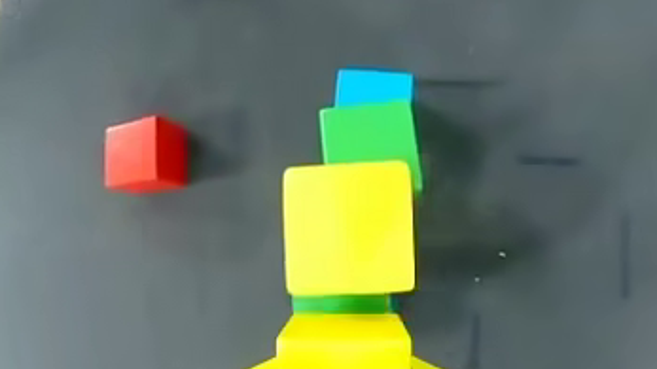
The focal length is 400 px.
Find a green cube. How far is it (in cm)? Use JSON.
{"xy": [356, 131], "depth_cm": 12.1}
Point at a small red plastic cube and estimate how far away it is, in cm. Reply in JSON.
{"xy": [146, 150], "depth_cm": 15.7}
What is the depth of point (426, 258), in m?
0.177
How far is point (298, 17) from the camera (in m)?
0.186
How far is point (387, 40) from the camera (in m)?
0.182
